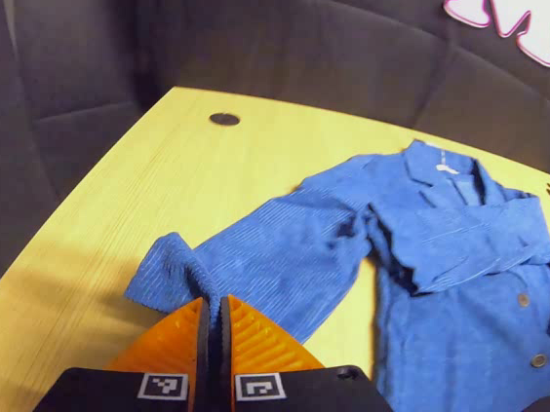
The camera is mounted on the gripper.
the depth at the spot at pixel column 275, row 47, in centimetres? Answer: 55.6 centimetres
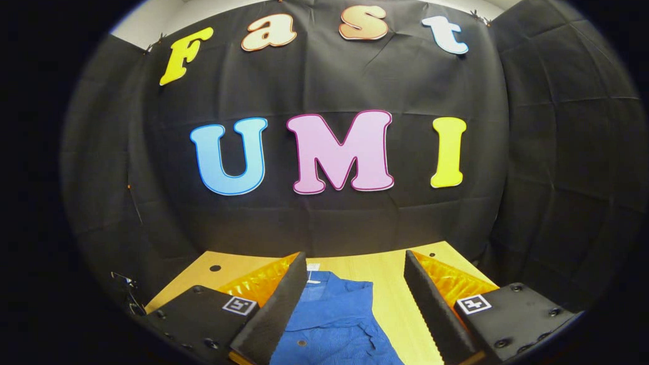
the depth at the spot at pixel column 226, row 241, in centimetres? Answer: 78.8 centimetres
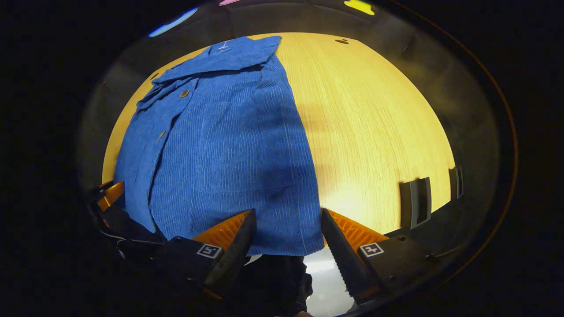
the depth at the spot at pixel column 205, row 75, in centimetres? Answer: 19.6 centimetres
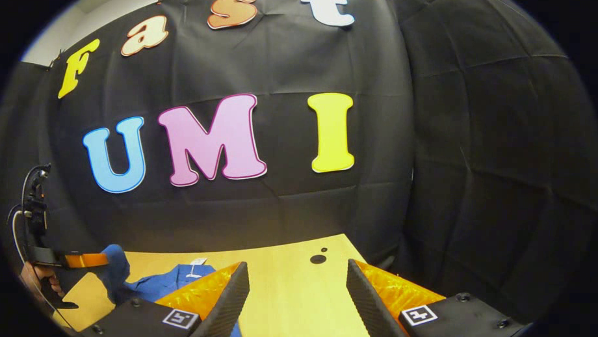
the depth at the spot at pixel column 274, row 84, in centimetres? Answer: 63.3 centimetres
